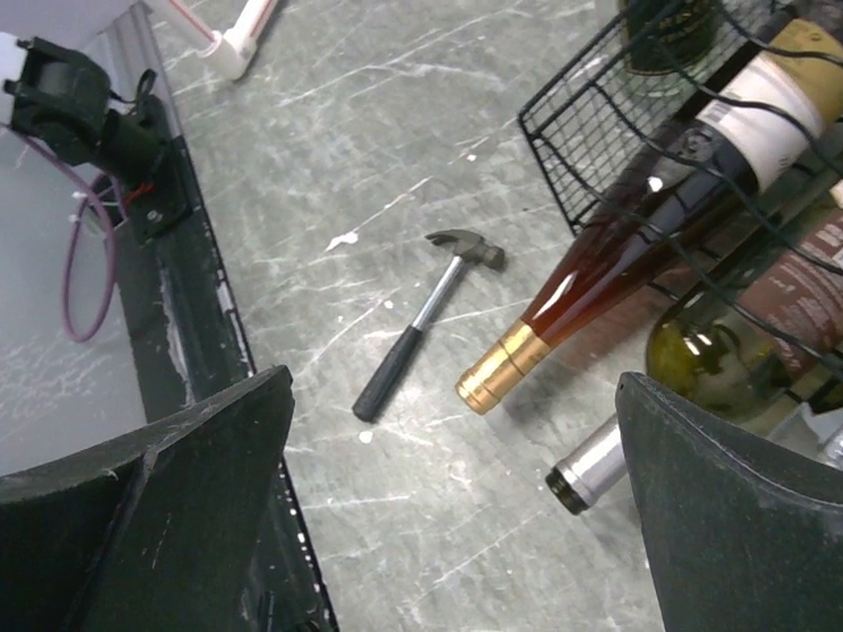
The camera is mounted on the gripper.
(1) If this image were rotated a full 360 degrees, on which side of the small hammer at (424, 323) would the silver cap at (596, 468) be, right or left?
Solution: right
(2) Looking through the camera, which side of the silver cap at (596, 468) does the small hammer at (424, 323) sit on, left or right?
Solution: left
